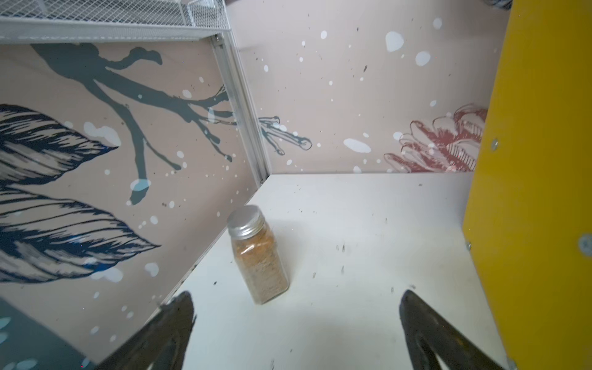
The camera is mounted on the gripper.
Only counting the approach direction, the spice jar is forward of the fingertip plane by 11 centimetres.
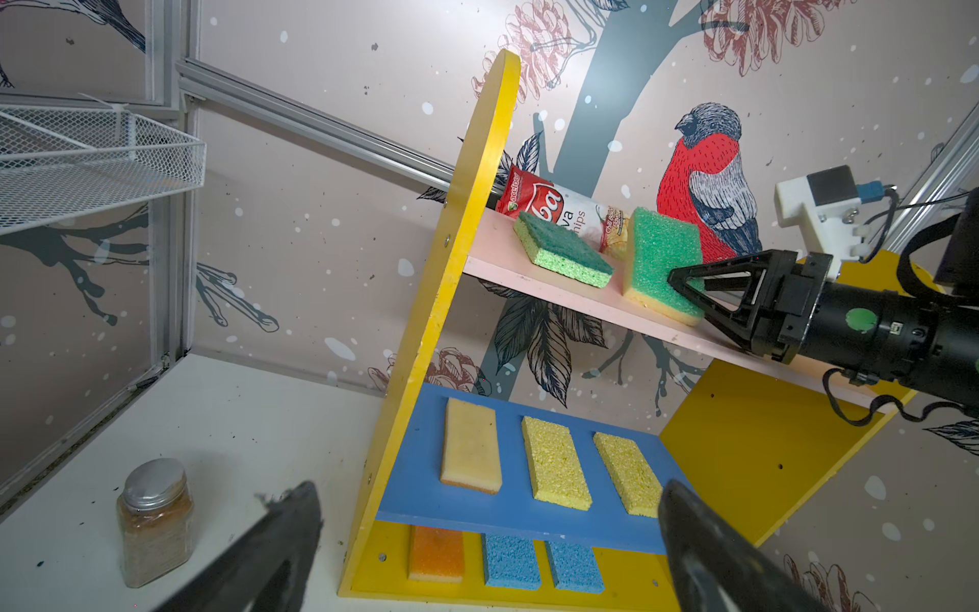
Only counting the approach direction, the orange sponge at (x=436, y=559) is forward of the fingertip plane by 19 centimetres.
